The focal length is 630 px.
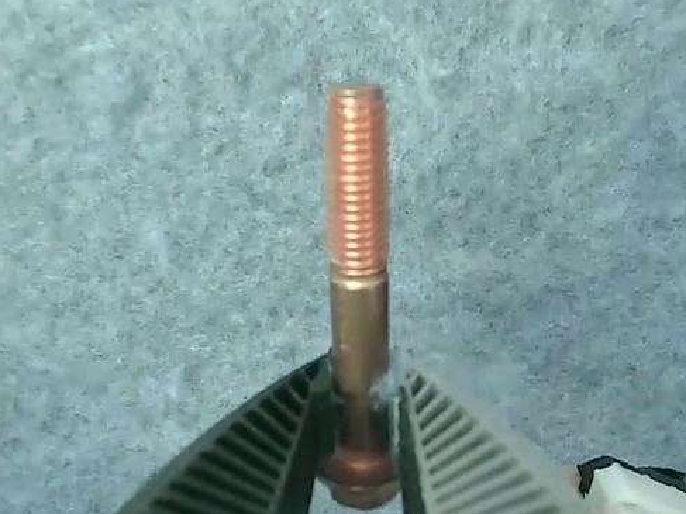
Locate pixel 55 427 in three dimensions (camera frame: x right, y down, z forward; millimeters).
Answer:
(-101, 60, 229)

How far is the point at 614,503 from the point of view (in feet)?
0.780

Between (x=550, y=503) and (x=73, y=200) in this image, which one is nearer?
(x=550, y=503)

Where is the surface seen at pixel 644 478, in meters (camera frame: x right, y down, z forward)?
(0.119, 0.087, 0.242)

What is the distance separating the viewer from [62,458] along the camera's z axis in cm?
23.7

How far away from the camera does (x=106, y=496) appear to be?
0.248m

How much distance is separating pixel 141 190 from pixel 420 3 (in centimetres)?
8.9

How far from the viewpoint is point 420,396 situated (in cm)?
10.7

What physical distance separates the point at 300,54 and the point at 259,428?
9.6cm

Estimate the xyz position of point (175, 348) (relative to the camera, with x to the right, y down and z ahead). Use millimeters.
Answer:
(-54, 30, 210)

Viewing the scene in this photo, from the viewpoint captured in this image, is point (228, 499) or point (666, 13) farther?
point (666, 13)

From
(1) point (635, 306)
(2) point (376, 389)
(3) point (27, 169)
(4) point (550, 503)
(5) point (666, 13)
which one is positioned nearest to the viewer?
(4) point (550, 503)

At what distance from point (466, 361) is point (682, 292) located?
0.237 ft

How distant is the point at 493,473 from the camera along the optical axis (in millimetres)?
88

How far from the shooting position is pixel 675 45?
15.7cm

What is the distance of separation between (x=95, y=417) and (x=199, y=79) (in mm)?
128

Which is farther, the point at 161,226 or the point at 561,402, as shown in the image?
the point at 561,402

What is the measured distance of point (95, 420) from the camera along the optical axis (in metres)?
0.227

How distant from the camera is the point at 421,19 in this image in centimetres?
15.5

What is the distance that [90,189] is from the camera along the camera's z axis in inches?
7.09

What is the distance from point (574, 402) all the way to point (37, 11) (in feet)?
0.658

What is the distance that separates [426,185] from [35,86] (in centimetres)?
10.3

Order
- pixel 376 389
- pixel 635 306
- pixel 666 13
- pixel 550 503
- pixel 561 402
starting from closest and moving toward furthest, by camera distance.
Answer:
1. pixel 550 503
2. pixel 376 389
3. pixel 666 13
4. pixel 635 306
5. pixel 561 402
